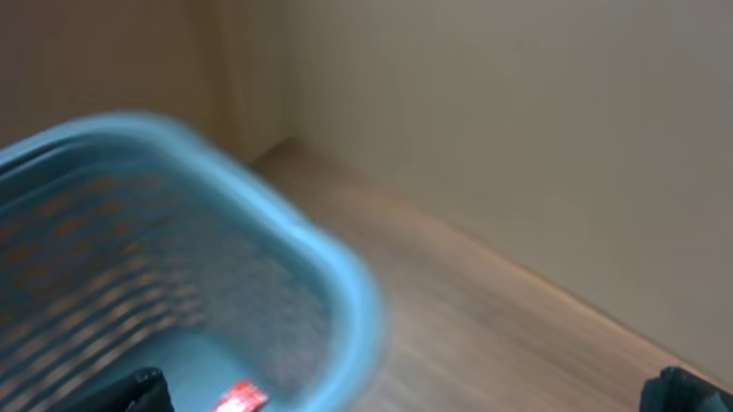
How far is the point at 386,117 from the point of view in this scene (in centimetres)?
67.0

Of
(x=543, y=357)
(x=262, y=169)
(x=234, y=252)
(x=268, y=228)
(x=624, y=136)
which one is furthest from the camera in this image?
(x=262, y=169)

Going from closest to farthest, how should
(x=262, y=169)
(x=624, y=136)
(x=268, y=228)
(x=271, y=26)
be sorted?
(x=268, y=228)
(x=624, y=136)
(x=271, y=26)
(x=262, y=169)

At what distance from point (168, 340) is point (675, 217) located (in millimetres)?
532

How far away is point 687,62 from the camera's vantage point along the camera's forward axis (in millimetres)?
386

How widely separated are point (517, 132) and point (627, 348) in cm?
29.5

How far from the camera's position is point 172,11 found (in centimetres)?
60.8

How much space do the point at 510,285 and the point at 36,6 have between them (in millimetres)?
592

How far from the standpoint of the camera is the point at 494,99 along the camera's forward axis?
537 millimetres

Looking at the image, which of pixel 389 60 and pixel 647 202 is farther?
pixel 389 60

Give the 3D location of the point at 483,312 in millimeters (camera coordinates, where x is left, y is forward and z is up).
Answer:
(-146, 609, -133)

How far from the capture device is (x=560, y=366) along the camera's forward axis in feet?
1.827

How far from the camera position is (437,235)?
69.8 cm

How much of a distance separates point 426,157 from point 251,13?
302mm

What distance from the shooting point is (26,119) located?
1.758 feet

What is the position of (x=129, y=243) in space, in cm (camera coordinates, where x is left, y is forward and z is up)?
(20.3, 45.0, -3.3)

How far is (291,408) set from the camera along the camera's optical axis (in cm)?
47.7

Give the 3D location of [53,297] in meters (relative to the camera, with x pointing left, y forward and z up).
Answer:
(0.256, 0.433, -0.076)

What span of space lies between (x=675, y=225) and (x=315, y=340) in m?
0.374

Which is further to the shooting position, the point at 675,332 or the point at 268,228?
the point at 675,332

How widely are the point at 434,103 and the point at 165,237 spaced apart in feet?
1.096

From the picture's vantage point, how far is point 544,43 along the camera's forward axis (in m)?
0.461

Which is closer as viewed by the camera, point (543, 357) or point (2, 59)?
point (2, 59)
